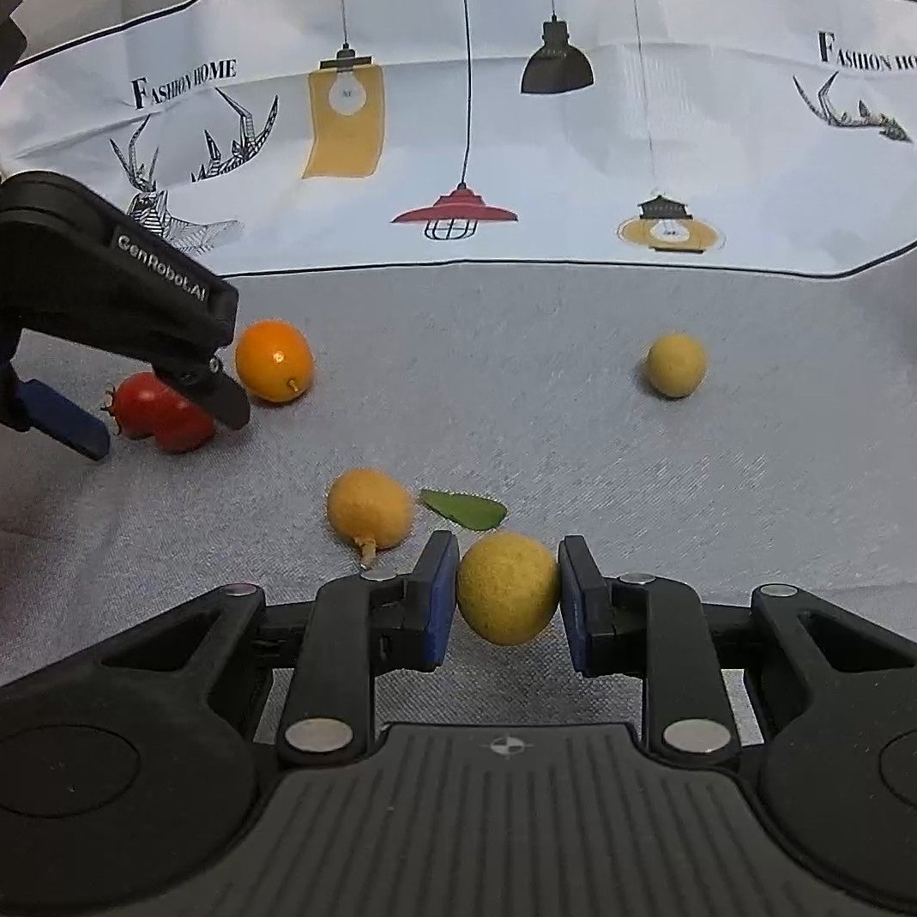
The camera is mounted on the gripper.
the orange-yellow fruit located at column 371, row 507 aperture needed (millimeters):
28
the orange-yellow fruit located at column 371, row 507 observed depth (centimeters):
20.8
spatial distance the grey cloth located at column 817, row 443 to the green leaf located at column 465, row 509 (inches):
5.7
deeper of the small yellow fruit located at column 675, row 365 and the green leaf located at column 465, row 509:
small yellow fruit
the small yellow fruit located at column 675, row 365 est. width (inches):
1.0
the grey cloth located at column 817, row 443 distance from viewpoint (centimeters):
24.3
